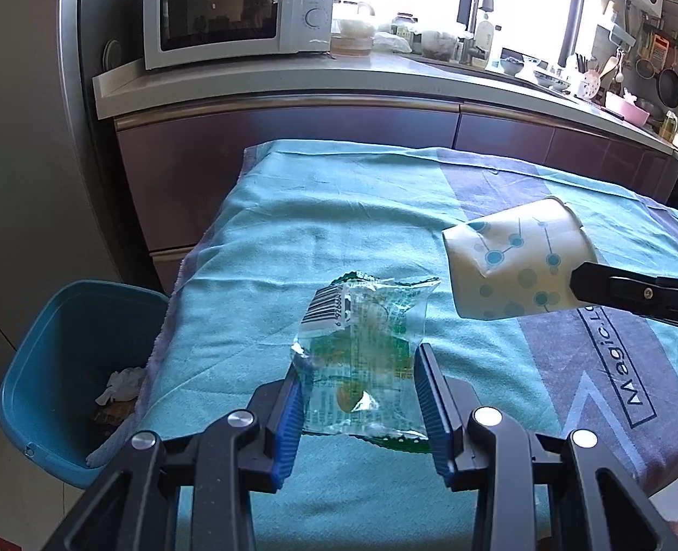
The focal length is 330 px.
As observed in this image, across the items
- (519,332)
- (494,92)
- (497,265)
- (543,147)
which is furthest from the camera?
(543,147)

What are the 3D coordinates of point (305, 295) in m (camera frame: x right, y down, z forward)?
(-0.023, 0.014, 0.229)

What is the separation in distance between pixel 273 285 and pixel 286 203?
0.342 feet

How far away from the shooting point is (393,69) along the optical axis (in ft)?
1.926

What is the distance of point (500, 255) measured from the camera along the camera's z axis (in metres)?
0.153

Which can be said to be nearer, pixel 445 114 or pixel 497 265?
pixel 497 265

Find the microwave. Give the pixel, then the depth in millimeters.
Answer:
(239, 11), 549 millimeters

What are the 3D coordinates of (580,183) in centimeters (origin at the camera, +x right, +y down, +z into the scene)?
(39.5, -15.2, 43.0)

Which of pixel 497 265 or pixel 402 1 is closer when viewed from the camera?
pixel 497 265

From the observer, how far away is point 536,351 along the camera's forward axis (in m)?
0.200

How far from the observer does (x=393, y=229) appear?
29.6 cm

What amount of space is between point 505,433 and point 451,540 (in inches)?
4.00

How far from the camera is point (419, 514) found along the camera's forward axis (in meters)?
0.126

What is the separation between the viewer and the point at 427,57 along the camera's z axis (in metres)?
0.983

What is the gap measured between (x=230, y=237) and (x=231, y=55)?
0.598 m

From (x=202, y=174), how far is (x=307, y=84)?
0.881 ft

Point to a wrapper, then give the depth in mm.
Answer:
(358, 353), 115 mm

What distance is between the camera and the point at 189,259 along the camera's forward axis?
0.884 feet

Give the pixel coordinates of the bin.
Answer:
[60, 353]

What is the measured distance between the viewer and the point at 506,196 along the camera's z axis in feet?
1.211
